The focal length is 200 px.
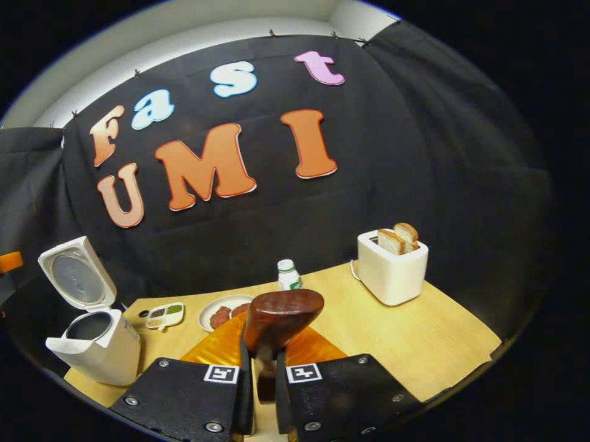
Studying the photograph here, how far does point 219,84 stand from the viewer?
0.572 metres

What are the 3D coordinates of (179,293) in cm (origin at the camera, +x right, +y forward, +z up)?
(-57.2, 81.5, -42.5)

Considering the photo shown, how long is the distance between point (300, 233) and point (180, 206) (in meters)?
0.489

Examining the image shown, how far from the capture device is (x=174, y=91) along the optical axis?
552 millimetres

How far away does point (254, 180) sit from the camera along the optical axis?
695 mm

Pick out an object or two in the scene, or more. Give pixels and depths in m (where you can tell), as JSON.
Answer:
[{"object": "wooden spoon", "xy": [283, 319], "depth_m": 0.068}, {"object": "worktop", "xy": [418, 344]}]

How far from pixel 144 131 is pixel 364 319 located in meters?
1.078

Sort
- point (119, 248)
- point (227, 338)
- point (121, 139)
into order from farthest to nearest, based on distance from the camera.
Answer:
point (119, 248)
point (121, 139)
point (227, 338)

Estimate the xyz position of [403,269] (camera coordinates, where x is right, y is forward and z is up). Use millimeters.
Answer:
(249, 386, -118)

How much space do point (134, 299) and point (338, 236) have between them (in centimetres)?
121.2

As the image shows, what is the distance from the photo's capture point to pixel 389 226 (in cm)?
78.5

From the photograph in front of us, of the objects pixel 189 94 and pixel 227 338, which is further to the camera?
pixel 189 94

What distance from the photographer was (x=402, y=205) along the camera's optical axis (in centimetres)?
76.2

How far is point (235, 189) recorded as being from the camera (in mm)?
695

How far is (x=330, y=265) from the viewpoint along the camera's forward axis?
0.823 m

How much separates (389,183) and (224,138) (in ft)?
2.218

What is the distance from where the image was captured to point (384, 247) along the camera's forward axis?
481mm

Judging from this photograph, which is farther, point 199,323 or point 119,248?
point 119,248
